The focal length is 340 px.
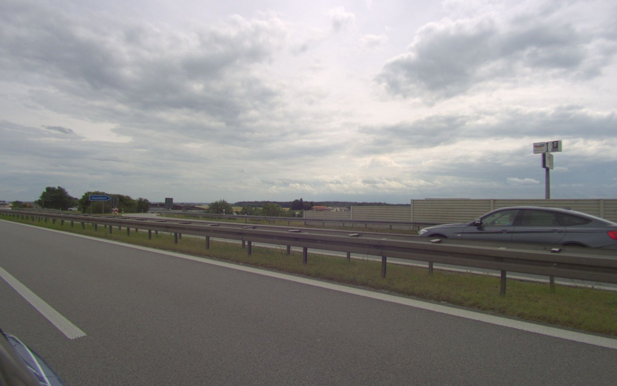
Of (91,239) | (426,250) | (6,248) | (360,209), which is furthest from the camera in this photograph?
(360,209)

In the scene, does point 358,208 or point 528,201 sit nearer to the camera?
point 528,201

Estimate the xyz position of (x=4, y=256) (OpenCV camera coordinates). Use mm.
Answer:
(-8562, 1749, 9350)

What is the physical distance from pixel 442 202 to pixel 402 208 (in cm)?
280

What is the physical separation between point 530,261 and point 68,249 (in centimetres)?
1262

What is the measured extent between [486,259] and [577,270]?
1.04 meters

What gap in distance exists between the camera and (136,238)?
1394 centimetres

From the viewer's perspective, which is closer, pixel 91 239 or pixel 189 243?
pixel 189 243

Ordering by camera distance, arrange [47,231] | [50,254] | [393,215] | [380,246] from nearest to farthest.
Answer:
[380,246]
[50,254]
[47,231]
[393,215]

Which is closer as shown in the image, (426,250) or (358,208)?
(426,250)

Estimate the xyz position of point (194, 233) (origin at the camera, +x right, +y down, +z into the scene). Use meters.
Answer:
(-3.46, 1.19, 10.13)

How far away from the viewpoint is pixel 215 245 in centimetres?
1219

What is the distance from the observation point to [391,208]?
24.6m

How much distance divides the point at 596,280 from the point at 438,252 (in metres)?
1.93

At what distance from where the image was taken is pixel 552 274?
4.45 metres

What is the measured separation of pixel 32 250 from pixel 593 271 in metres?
14.0

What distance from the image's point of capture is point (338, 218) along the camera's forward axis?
90.6 ft

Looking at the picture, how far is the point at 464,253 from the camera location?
5.15 metres

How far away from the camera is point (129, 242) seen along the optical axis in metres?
12.6

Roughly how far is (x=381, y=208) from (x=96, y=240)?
719 inches

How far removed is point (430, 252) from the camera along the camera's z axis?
5572 millimetres

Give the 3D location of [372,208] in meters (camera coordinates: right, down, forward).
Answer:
(4.86, 1.13, 25.67)

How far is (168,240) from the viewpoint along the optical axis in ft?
43.2
